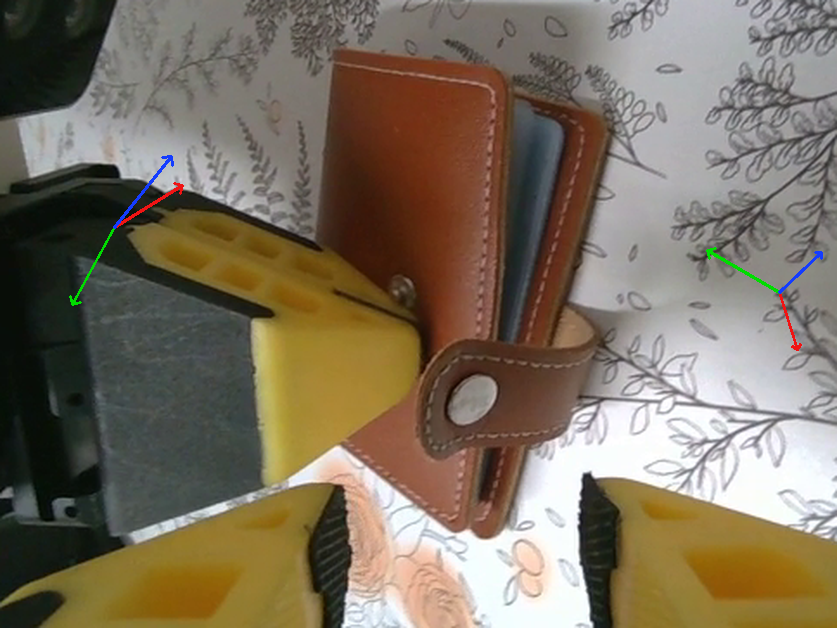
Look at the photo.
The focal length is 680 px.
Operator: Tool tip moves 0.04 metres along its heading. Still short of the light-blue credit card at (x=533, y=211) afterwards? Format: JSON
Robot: {"estimate": true}
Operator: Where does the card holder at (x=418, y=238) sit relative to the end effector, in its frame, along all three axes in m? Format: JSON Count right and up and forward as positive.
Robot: {"right_m": -0.009, "up_m": 0.011, "forward_m": 0.068}
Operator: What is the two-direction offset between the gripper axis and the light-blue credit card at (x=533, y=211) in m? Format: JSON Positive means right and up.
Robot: {"right_m": 0.015, "up_m": 0.021}
